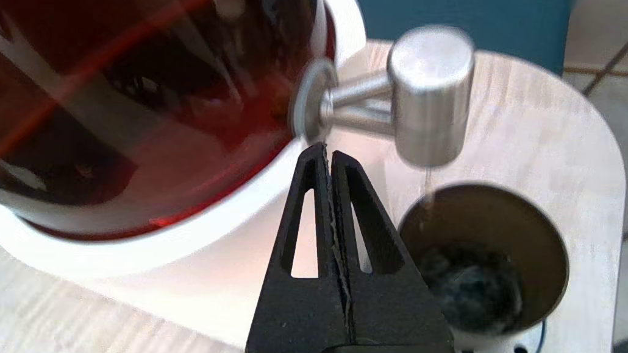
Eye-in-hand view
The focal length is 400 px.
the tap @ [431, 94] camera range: 12 cm
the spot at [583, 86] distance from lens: 123 cm
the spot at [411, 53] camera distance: 12 cm
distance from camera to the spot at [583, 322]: 31 cm
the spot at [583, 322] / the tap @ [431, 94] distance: 28 cm
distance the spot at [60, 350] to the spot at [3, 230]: 30 cm
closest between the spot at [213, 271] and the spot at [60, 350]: the spot at [213, 271]
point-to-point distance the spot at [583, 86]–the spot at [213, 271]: 139 cm
